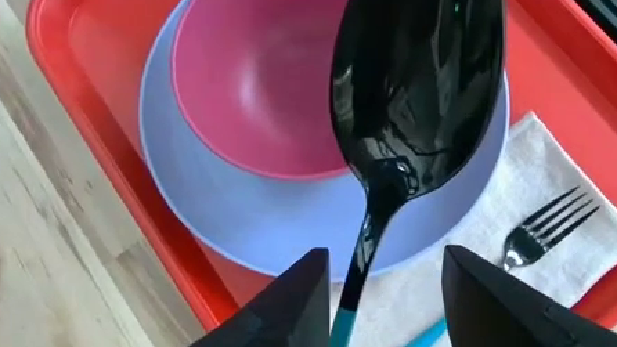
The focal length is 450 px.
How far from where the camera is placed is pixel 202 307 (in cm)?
29.5

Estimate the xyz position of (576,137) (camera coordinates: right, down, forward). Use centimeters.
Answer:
(20.2, -2.7, 32.5)

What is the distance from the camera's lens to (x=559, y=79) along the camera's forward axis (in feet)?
1.110

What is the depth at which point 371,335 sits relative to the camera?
0.296 m

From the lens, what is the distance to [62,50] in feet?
1.218

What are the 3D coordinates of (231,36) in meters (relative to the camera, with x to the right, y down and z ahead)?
(-0.050, -0.091, 0.306)

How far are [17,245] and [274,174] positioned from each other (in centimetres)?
21.9

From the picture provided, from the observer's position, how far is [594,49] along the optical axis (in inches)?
12.84

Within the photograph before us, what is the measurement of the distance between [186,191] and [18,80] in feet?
0.598

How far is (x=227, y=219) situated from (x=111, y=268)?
97 millimetres

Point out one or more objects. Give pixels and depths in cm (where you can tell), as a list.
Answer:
- tan napkin (555, 277): 29.4 cm
- lavender plate (188, 202): 30.6 cm
- fork (527, 245): 30.1 cm
- teal handle (338, 344)
- pink bowl (264, 87): 32.5 cm

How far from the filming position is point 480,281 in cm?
7.9

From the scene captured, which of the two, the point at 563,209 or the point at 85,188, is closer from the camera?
the point at 563,209

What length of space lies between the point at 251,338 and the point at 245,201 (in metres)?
0.256

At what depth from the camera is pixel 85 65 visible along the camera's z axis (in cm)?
37.2

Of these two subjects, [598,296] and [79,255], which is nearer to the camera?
[598,296]

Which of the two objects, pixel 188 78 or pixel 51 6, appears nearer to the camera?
pixel 188 78

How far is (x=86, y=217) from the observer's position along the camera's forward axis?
0.339m
